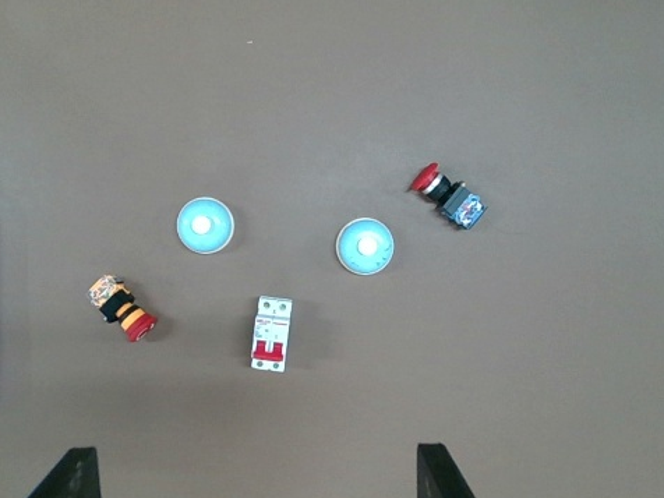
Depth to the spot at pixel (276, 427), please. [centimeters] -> 62.2 cm.
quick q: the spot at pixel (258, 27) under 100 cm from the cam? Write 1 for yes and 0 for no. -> 1
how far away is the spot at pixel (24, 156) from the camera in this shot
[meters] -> 0.599 m.
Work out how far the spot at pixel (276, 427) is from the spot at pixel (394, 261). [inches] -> 9.3 in.
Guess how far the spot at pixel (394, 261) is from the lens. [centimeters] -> 62.4 cm.
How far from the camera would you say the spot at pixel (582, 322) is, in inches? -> 25.0 in.
